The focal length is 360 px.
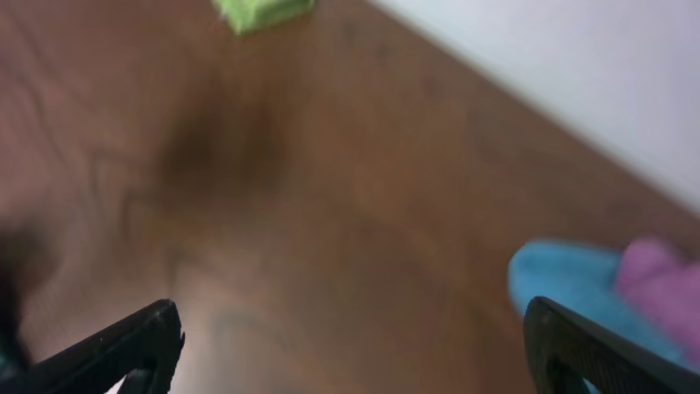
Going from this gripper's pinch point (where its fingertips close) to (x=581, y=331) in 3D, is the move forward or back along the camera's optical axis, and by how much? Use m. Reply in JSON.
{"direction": "back", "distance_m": 0.022}

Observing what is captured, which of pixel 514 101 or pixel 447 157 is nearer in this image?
pixel 447 157

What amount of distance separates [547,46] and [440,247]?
361 millimetres

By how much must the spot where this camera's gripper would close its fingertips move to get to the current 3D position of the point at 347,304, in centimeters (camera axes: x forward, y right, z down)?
(31.2, 0.1, 9.1)

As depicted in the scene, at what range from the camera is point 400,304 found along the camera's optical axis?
1.348 ft

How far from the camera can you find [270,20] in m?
0.643

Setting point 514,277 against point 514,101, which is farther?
point 514,101

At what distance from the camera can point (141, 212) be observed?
446mm

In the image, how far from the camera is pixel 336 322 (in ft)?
1.300

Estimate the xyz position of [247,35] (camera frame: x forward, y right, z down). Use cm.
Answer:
(62.7, -17.6, -28.3)

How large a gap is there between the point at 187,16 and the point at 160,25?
5.0 cm

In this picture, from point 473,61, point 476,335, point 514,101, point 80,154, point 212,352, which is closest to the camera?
point 212,352

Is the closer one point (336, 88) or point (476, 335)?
point (476, 335)

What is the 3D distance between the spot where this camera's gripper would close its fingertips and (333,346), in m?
0.317

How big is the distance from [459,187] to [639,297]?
236mm

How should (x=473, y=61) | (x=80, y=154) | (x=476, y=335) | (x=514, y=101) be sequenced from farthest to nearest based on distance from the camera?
(x=473, y=61), (x=514, y=101), (x=80, y=154), (x=476, y=335)

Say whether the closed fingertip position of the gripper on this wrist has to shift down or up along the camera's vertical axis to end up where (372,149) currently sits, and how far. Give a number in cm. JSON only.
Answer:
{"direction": "up", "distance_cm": 10.2}

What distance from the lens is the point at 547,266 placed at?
1.380ft

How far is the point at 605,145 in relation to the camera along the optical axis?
55.5 cm

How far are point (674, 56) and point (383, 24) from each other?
0.435 m

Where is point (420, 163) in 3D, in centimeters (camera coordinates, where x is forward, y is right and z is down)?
(51.3, 10.6, -4.6)

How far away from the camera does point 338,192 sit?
480mm

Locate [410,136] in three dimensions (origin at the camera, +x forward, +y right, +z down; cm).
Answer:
(53.7, 9.7, -8.9)

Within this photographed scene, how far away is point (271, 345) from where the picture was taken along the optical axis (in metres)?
0.380

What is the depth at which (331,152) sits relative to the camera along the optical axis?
0.512 m

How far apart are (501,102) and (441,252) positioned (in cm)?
30.0

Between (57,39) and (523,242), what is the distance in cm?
79.4
